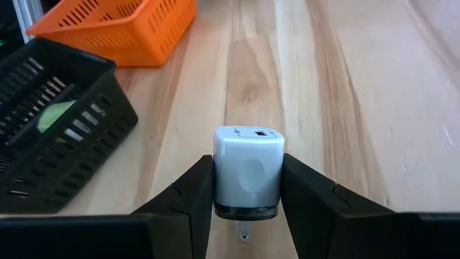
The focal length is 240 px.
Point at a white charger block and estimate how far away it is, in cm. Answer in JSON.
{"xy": [248, 146], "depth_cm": 9.1}
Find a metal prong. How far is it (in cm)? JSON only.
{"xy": [243, 225], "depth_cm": 10.0}
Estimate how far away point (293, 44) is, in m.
0.185
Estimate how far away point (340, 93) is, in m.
0.146
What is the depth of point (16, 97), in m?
0.224
